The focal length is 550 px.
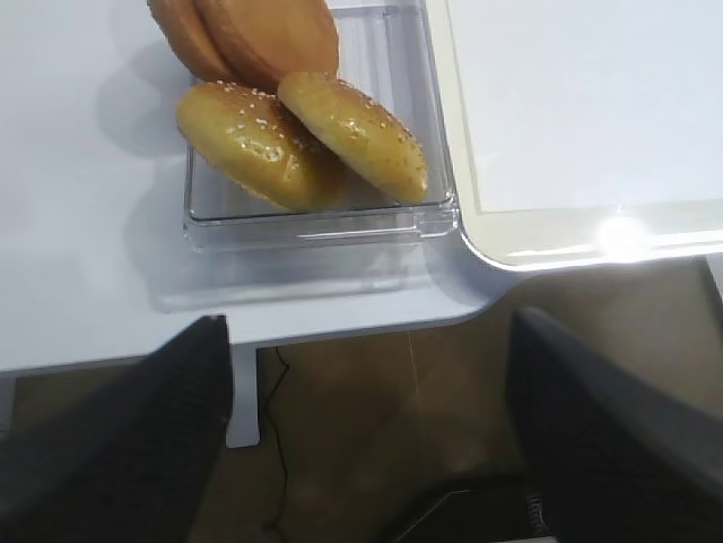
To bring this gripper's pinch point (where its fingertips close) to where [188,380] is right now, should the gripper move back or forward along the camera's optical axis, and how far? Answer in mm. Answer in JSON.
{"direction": "back", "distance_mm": 24}

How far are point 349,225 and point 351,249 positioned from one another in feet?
0.155

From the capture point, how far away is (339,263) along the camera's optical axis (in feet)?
1.054

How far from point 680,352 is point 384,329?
1.083 metres

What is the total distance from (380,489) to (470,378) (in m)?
0.281

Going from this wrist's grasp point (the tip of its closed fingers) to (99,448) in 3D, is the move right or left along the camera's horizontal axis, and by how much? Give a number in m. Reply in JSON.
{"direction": "left", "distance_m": 0.033}

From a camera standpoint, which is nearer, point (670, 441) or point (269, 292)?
point (670, 441)

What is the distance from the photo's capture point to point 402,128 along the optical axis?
27.1 cm

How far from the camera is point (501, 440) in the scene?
42.96 inches

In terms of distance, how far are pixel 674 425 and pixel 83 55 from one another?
0.415 meters

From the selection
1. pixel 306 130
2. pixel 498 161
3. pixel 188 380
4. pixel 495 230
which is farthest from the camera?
pixel 498 161

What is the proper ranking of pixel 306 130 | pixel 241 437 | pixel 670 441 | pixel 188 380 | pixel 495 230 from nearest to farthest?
pixel 670 441 < pixel 188 380 < pixel 306 130 < pixel 495 230 < pixel 241 437

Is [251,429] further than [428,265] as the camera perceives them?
Yes

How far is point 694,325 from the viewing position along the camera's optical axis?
1.187 m

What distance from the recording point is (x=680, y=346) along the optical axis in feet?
3.830

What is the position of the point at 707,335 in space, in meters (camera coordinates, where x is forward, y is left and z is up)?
(1.176, -0.727, -0.189)

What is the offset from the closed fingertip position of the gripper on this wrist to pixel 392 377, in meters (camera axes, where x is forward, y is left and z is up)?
(1.023, -0.061, -0.244)

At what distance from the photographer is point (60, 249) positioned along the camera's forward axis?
1.066ft

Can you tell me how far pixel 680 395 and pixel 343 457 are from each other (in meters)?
0.688

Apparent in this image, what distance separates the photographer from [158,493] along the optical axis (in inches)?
3.36

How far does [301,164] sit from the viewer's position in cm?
26.3

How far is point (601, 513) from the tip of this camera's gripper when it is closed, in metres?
0.054

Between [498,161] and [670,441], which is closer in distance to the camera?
[670,441]

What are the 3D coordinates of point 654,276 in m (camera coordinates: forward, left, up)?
(1.233, -0.646, -0.069)

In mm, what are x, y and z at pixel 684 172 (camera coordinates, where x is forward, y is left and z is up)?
(341, -196, 44)

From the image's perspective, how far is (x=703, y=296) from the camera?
1.213 meters

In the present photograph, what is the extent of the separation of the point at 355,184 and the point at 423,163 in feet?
0.119
